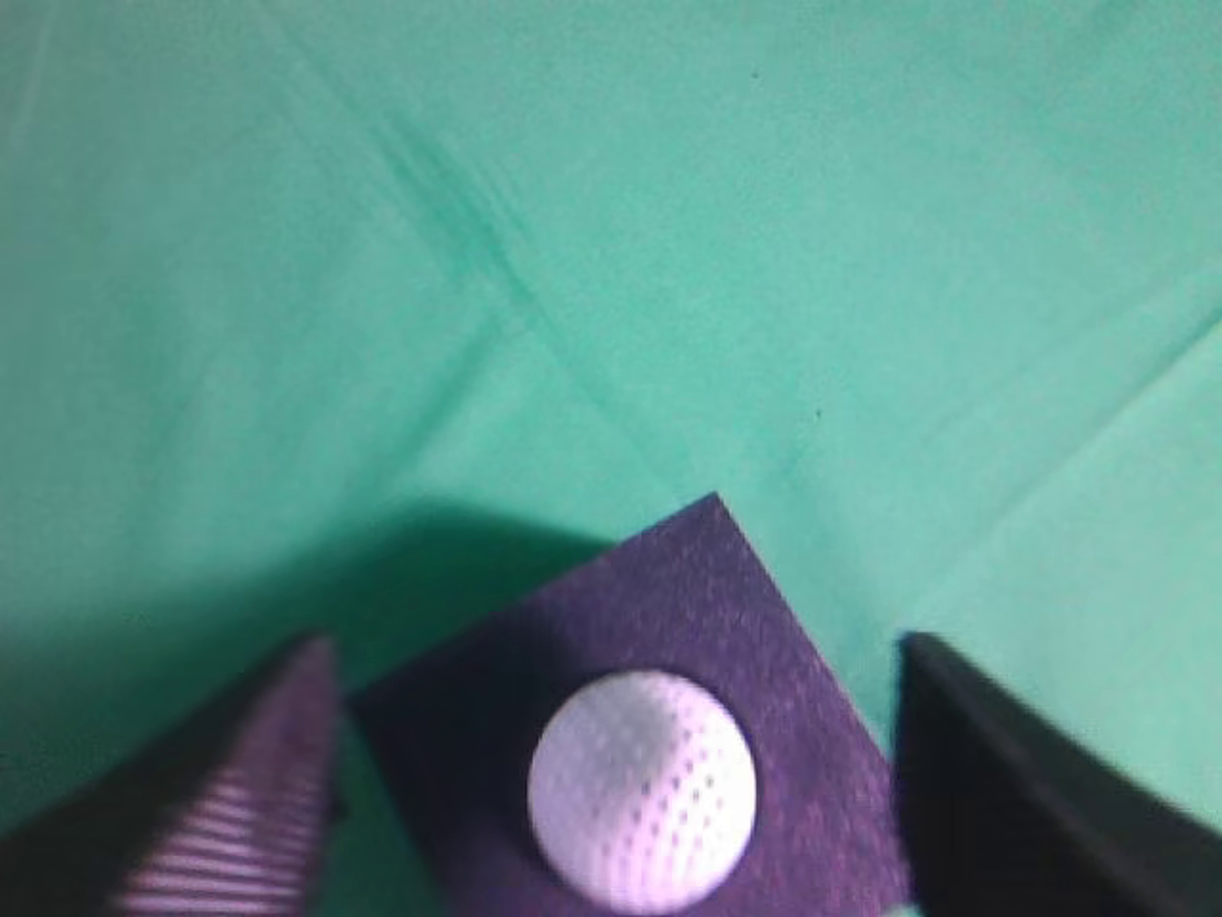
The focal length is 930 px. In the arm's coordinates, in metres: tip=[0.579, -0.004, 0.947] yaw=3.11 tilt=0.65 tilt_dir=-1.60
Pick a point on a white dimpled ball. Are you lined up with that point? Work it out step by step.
White dimpled ball: pixel (642, 768)
Where the gripper would land, going straight down: (601, 625)
Offset right in the picture ≈ 0.007 m
Offset up in the picture ≈ -0.023 m
Picture right, in the arm's axes = (cos(yaw), sin(yaw)) = (cos(3.11), sin(3.11)) = (-1.000, 0.032)
Picture up, in the arm's axes = (-sin(yaw), cos(yaw)) = (-0.032, -1.000)
Move = offset right * picture right + offset up * picture up = 0.007 * (-1.000, 0.032) + (-0.023) * (-0.032, -1.000) = (-0.006, 0.023) m
Goal = tip + move = (0.579, -0.004) + (-0.006, 0.023) = (0.573, 0.019) m
Length of the move = sqrt((-0.006)^2 + 0.023^2) = 0.024 m
Lined up (within 0.02 m)? 0.024 >= 0.02, so no
